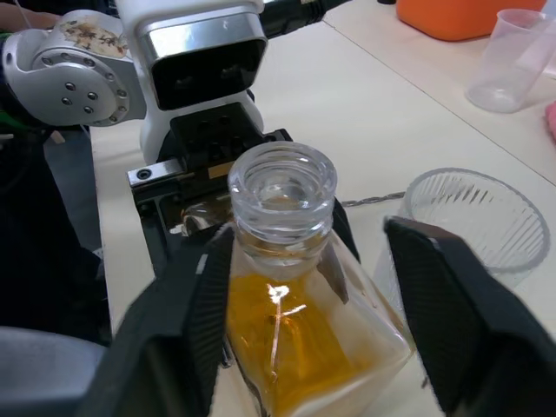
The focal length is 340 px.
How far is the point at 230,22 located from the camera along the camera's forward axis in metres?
0.108

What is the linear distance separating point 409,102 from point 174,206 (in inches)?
14.33

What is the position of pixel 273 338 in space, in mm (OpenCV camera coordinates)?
(-2, 44, 113)

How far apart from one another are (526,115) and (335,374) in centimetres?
43.1

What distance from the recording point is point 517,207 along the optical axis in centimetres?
17.9

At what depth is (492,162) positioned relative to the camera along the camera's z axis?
0.339 m

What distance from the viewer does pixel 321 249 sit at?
113 millimetres

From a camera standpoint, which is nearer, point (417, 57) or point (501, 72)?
point (501, 72)

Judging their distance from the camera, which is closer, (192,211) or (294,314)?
(294,314)

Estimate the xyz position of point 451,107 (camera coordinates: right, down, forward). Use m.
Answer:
(0.207, -0.117, 0.411)

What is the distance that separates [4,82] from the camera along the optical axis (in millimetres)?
190

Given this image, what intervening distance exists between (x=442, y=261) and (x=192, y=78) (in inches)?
3.83

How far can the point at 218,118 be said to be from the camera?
149mm

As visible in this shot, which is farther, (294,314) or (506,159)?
(506,159)

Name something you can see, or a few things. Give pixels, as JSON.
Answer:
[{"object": "clear glass stopper", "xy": [282, 192]}]

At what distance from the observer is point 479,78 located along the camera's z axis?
1.330 ft

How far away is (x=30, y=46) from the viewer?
193 millimetres

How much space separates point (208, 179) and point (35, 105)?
0.139m
